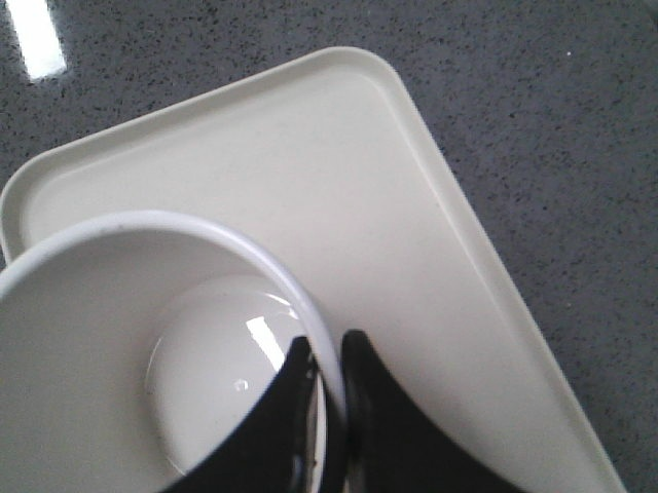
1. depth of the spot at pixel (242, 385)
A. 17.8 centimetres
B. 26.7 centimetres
A. 17.8 centimetres
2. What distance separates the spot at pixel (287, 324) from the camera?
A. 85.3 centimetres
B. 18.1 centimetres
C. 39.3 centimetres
B. 18.1 centimetres
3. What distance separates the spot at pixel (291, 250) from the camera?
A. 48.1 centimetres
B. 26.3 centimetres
B. 26.3 centimetres
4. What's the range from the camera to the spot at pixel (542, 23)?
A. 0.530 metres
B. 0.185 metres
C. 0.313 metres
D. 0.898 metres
C. 0.313 metres
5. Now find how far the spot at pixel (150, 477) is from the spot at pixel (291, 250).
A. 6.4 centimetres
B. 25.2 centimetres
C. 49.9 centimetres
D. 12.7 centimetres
D. 12.7 centimetres
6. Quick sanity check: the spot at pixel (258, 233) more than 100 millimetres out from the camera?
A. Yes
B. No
A. Yes
